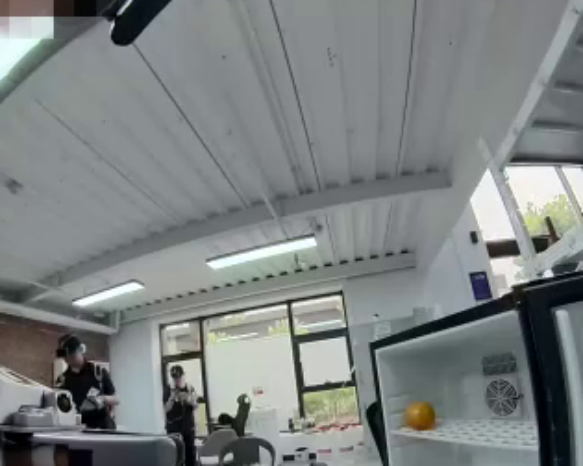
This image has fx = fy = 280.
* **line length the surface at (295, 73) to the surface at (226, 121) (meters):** 0.6
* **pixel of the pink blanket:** Not visible.
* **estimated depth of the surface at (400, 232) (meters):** 3.5
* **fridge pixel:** (458, 333)
